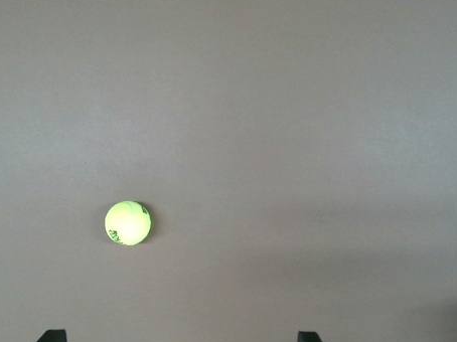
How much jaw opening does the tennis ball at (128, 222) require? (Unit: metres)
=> Just about 0.068m.
